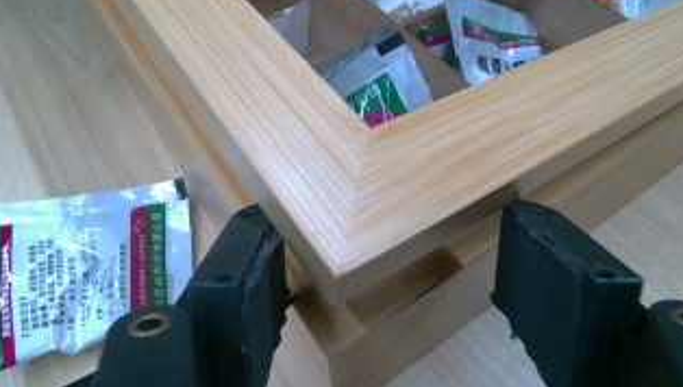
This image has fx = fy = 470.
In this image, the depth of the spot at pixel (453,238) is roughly 4 in.
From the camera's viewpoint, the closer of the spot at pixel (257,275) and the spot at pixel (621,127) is the spot at pixel (257,275).
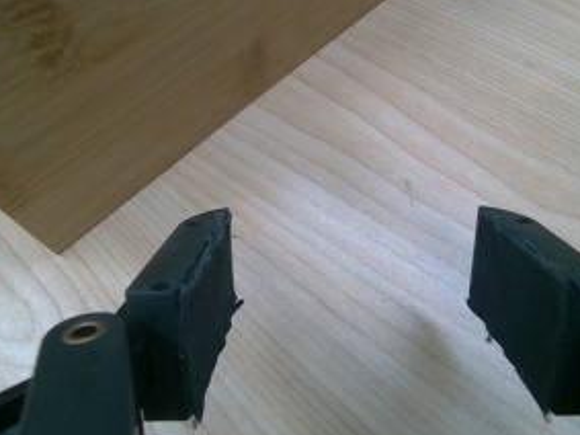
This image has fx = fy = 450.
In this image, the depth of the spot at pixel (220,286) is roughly 3 in.
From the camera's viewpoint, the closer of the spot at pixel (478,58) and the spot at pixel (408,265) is the spot at pixel (408,265).
